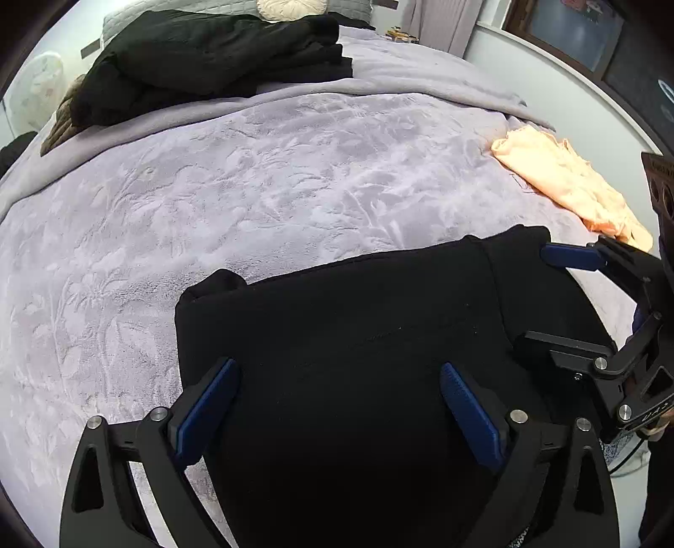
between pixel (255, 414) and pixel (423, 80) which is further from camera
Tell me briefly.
Between pixel (423, 80) and pixel (255, 414), the one that lies farther from the camera is pixel (423, 80).
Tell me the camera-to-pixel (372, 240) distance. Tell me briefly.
The distance from the camera to pixel (372, 240) is 0.173 metres.
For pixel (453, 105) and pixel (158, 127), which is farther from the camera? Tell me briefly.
For pixel (453, 105) versus pixel (158, 127), the deeper object is pixel (453, 105).
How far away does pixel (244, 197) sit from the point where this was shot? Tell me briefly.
The distance from the camera to pixel (244, 197) is 0.190 metres.
